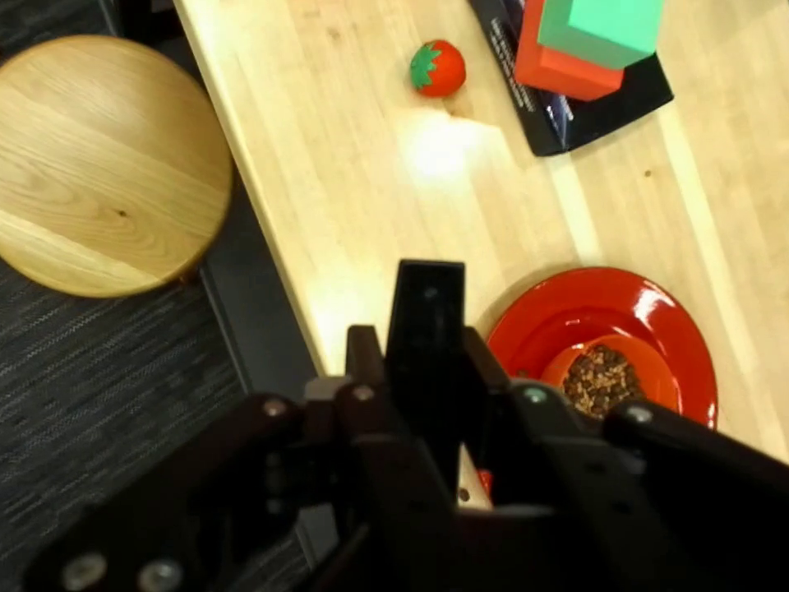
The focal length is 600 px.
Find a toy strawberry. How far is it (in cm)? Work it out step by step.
Location: (438, 68)
Edges: (409, 69), (465, 69)
Apparent size = 465 − 409 = 56 px
True size ≈ 4.6 cm
Depth = focal length × true size ÷ apparent size = 600 × 4.6 ÷ 56 = 49.3 cm
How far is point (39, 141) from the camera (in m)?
0.754
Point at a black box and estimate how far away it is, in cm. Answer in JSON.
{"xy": [551, 136], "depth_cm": 51.9}
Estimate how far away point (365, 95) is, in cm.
51.2
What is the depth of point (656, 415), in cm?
11.7
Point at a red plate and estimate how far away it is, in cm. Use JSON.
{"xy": [531, 312], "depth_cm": 53.2}
